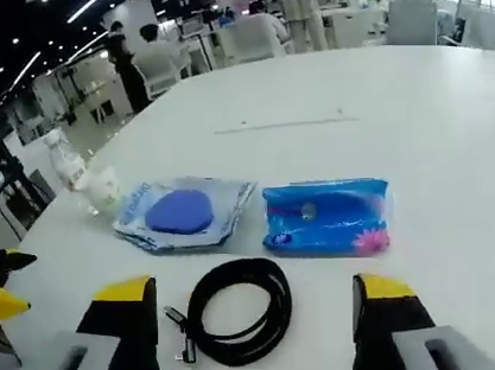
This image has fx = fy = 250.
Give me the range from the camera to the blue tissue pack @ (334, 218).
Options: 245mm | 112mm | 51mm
245mm
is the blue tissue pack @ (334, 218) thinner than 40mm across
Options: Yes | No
No
